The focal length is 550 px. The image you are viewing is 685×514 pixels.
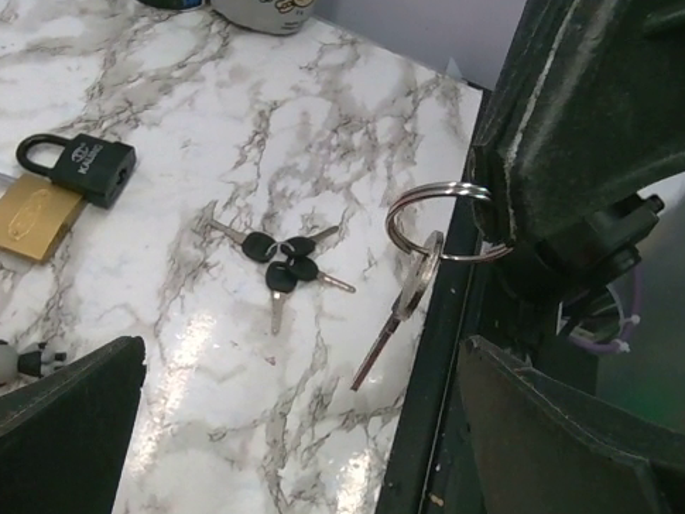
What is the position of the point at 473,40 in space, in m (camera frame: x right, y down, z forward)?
(0.157, -0.259, 0.678)

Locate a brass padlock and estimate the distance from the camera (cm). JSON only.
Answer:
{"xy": [23, 215], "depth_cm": 40.9}

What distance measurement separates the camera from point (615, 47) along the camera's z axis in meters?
0.085

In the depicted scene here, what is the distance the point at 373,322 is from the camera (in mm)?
462

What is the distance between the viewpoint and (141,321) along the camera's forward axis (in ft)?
1.339

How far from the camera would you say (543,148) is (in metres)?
0.082

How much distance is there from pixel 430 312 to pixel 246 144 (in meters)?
0.232

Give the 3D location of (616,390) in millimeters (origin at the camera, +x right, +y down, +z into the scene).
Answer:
(242, 118, 489)

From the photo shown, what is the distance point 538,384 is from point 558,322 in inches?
17.02

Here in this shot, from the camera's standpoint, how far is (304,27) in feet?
2.102

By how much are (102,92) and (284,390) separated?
32.7 centimetres

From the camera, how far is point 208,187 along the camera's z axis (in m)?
0.488

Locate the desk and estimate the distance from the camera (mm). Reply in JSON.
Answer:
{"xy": [235, 431], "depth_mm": 385}

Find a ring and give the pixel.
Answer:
(432, 223)

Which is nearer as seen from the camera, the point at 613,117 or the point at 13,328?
the point at 613,117

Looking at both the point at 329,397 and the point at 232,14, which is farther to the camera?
the point at 232,14

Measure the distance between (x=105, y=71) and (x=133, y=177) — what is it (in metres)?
0.131

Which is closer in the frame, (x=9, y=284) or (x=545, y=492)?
(x=545, y=492)

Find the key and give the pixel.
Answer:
[393, 325]

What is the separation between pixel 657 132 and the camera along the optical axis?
95 millimetres

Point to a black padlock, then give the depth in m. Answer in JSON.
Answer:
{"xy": [82, 168], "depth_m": 0.434}

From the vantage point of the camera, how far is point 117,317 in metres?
0.405
